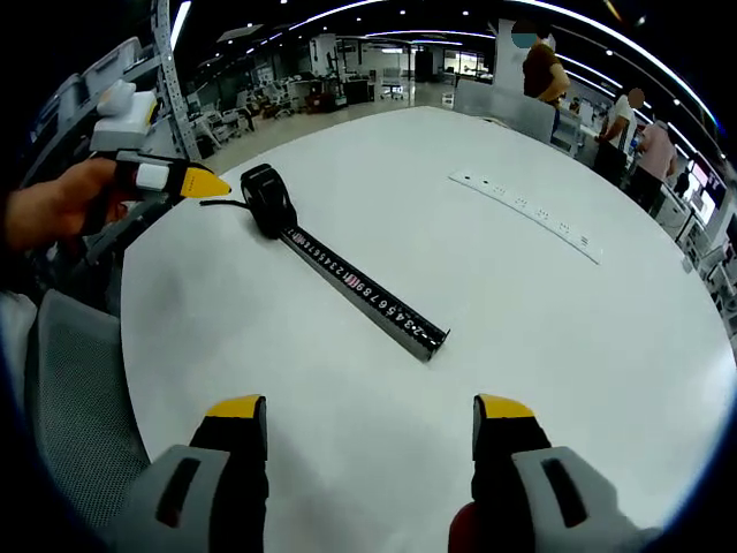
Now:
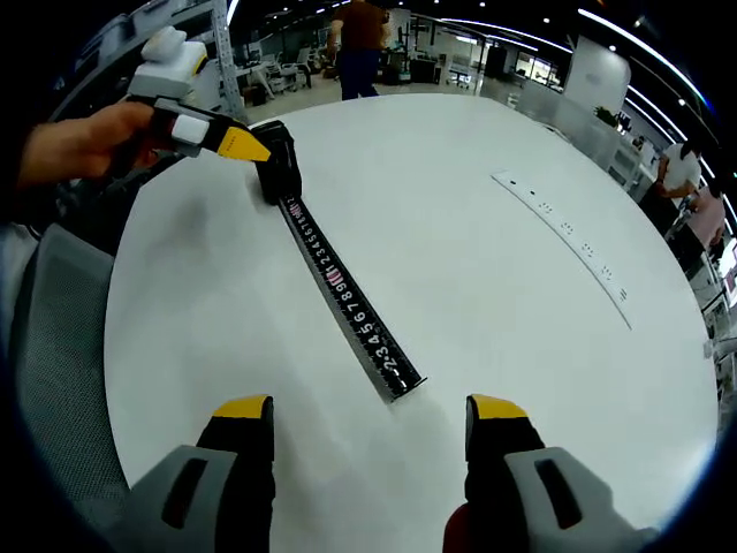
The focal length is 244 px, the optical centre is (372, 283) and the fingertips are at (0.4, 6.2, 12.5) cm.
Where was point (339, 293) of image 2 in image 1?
[360, 291]
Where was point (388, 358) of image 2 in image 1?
[415, 327]
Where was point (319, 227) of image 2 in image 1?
[325, 246]
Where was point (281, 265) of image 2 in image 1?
[301, 284]
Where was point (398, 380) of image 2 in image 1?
[428, 340]
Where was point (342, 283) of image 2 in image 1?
[360, 284]
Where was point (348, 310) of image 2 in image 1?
[372, 301]
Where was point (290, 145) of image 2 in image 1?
[282, 185]
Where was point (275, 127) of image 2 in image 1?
[263, 171]
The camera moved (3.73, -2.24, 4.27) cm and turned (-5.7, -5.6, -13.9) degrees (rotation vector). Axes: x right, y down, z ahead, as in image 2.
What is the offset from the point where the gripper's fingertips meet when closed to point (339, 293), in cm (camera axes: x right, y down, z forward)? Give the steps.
Same point in image 1: (360, 291)
Lens distortion: small
Corrected for the turn = (360, 291) rotated by (5.7, 5.6, 13.9) degrees = (385, 267)
Parallax in x = 385 - 339 = 46 px
Pixels from centre = 385 - 372 = 13 px
Depth = (focal length * move right - pixels from centre * move ahead) / parallax = (244 * 3.73 - 13 * 4.27) / 46 = (910.12 - 55.51) / 46 = 854.61 / 46 = 18.6 cm
Right of the camera = (x - centre x) * depth / focal length = (339 - 372) * 18.6 / 244 = -2.5 cm
Down from the camera = (y - centre y) * depth / focal length = (293 - 283) * 18.6 / 244 = 0.8 cm
From the fingertips = (right, down, depth) - fingertips = (-2.5, 0.8, 18.6) - (0.4, 6.2, 12.5) = (-2.9, -5.4, 6.1) cm
Between the fingers? no
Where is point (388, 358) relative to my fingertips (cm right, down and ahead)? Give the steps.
Same point in image 1: (415, 327)
Lens distortion: small
Corrected for the turn = (415, 327) rotated by (5.7, 5.6, 13.9) degrees = (430, 315)
Parallax in y = 315 - 358 = -43 px
Pixels from centre = 315 - 283 = 32 px
Depth = (focal length * move down - pixels from centre * move ahead) / parallax = (244 * (-2.24) - 32 * 4.27) / (-43) = (-546.56 - 136.64) / (-43) = -683.2 / (-43) = 15.9 cm
Right of the camera ≈ 1.1 cm
Down from the camera ≈ 5.1 cm
From the fingertips = (right, down, depth) - fingertips = (1.1, 5.1, 15.9) - (0.4, 6.2, 12.5) = (0.7, -1.1, 3.4) cm
Between the fingers? no
